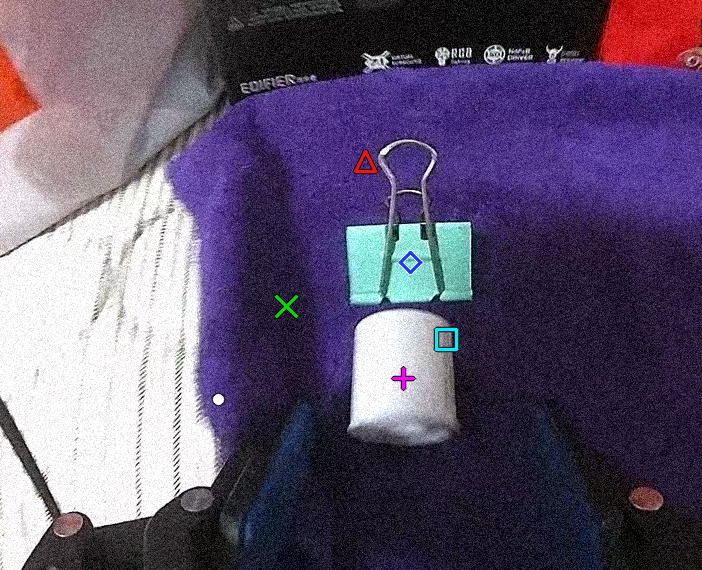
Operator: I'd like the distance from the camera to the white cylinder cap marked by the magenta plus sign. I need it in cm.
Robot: 11.8
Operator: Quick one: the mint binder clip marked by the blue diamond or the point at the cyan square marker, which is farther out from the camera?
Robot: mint binder clip marked by the blue diamond
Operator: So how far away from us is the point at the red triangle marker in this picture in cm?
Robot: 18.6
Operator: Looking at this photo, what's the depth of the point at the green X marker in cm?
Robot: 15.2
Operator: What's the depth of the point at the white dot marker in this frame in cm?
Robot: 11.5
